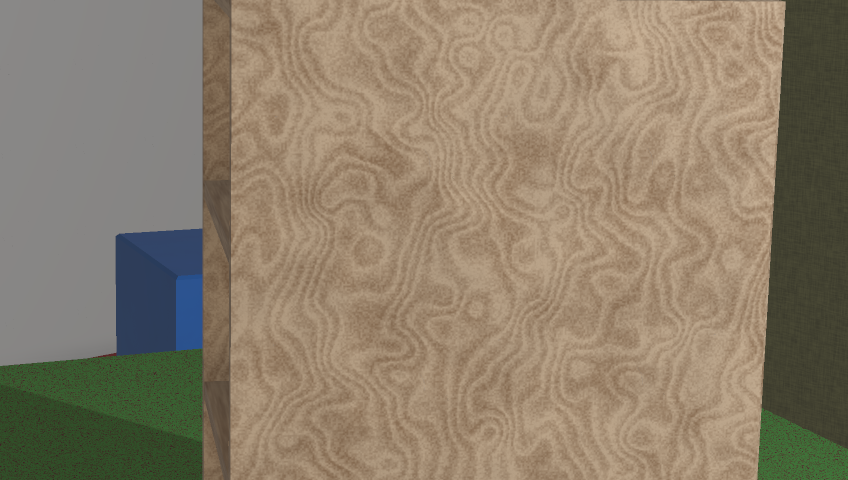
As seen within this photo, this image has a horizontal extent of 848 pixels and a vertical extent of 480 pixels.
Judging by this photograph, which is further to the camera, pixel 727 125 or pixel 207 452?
pixel 207 452

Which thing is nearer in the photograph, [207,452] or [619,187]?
[619,187]

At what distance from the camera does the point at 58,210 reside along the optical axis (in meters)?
4.523

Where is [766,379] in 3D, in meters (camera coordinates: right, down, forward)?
(0.735, 0.299, 4.137)

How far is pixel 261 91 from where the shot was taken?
1062mm

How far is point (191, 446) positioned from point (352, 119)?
2.203 ft

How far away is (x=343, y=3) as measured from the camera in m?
1.060

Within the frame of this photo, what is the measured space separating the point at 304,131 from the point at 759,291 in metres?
0.288

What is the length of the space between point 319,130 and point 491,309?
0.145 metres

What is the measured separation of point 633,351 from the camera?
113.2 cm

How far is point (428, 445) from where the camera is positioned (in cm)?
112.1

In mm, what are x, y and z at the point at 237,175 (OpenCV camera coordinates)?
(-103, -36, 1069)

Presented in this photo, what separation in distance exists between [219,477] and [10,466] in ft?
1.122

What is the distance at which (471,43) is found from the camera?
3.535 feet

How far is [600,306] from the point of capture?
3.683 feet

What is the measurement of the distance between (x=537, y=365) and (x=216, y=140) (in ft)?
0.985

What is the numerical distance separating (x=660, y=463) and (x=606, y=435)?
3.9 cm

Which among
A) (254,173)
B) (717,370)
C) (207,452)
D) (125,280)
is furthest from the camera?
(125,280)

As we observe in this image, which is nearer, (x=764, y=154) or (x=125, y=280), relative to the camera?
(x=764, y=154)

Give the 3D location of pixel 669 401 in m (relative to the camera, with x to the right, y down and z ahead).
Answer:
(0.145, 0.096, 1.142)

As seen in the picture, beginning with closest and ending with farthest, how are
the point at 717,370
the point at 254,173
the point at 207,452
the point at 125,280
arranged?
the point at 254,173, the point at 717,370, the point at 207,452, the point at 125,280

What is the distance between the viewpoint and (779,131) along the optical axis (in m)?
4.033

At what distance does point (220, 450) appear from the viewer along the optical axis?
3.885ft
